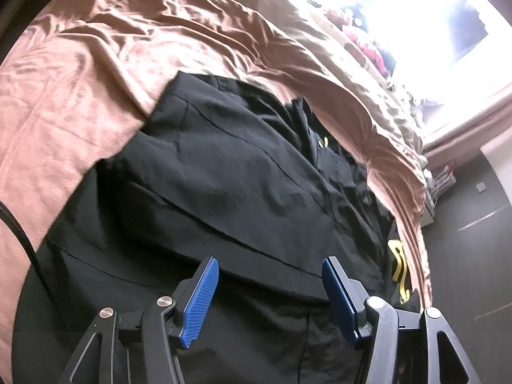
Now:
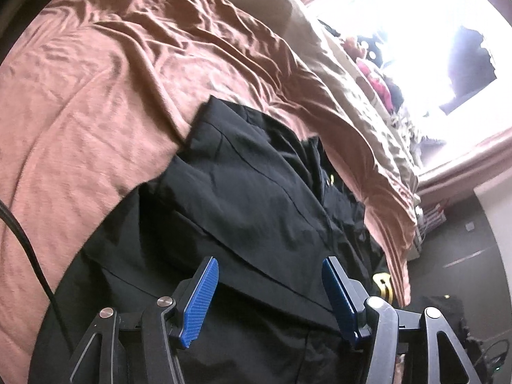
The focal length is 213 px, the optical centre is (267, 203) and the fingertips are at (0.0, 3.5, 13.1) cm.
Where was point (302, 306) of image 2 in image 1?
[299, 281]
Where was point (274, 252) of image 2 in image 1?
[257, 220]
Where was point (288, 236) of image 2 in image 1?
[273, 200]
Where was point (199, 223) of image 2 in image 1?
[158, 192]
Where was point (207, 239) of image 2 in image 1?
[168, 209]
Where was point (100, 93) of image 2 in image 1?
[66, 90]
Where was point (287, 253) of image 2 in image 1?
[274, 220]
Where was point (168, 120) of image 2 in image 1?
[132, 100]
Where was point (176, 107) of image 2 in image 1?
[140, 87]
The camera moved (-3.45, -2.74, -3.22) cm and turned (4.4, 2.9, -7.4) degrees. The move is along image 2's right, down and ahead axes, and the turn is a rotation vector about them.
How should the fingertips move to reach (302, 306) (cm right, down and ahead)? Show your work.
Same point in image 1: (299, 281)
Lens distortion: too large to triangulate
Estimated depth ≈ 25.0 cm
Right of the camera ≈ 4.5 cm
Down from the camera ≈ 13.4 cm
From the fingertips = (right, down, depth) - fingertips = (4.5, 13.4, 25.0) - (0.0, 3.5, 13.1) = (4.5, 9.9, 11.9) cm
Between the fingers? no
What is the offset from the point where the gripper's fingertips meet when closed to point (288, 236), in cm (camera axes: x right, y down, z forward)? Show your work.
Same point in image 1: (273, 200)
Lens distortion: small
With the camera's turn undone = (273, 200) rotated by (-4.4, -2.9, 7.4) degrees = (262, 216)
Disparity in x = 262 - 288 = -26 px
Pixels from centre = 262 - 267 = -5 px
Depth = (focal length × move right - pixels from centre × move ahead) / disparity = (213 × (-3.45) - (-5) × (-3.22)) / (-26) = (-734.85 - 16.1) / (-26) = -750.95 / (-26) = 28.9 cm
Right of the camera = (x - centre x) × depth / focal length = (288 - 267) × 28.9 / 213 = 2.8 cm
Down from the camera = (y - centre y) × depth / focal length = (236 - 203) × 28.9 / 213 = 4.5 cm
From the fingertips = (right, down, depth) - fingertips = (2.8, 4.5, 28.9) - (0.0, 3.5, 13.1) = (2.8, 1.0, 15.8) cm
Between the fingers? no
